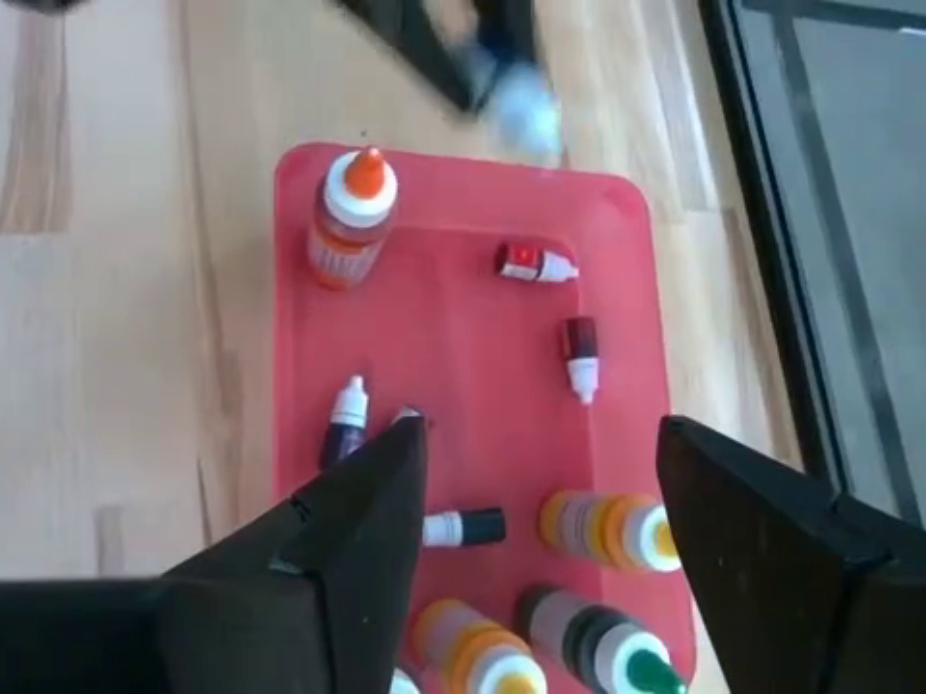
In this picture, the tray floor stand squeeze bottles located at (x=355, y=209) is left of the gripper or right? left
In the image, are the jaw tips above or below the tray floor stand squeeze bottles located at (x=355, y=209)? below
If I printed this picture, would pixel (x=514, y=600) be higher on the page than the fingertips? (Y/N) N
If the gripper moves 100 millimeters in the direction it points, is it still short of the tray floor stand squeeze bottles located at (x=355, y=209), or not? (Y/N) Y
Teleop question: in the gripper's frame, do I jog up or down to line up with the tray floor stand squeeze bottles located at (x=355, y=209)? up
